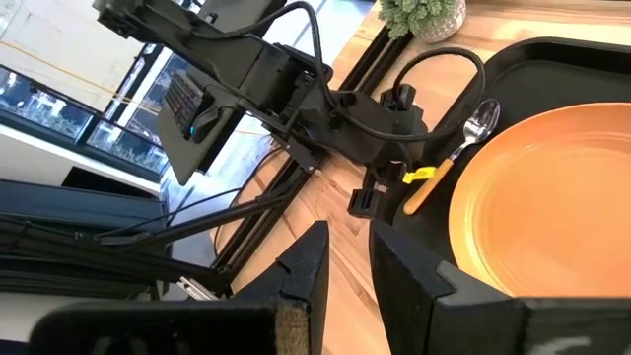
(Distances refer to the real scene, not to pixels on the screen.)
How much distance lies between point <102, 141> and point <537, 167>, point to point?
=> about 367.9 centimetres
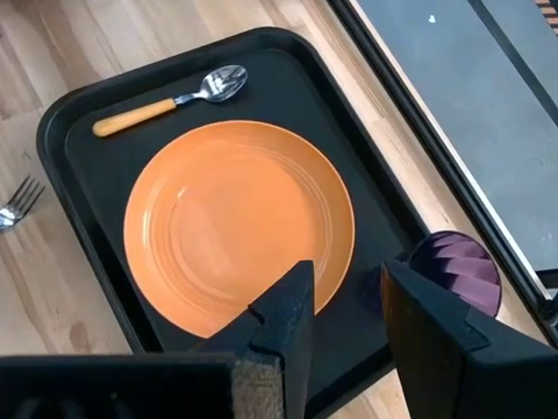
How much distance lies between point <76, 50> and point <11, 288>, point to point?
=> about 29.1 centimetres
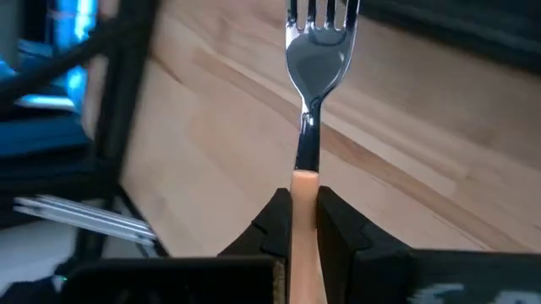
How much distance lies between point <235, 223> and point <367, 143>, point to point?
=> about 14.2 centimetres
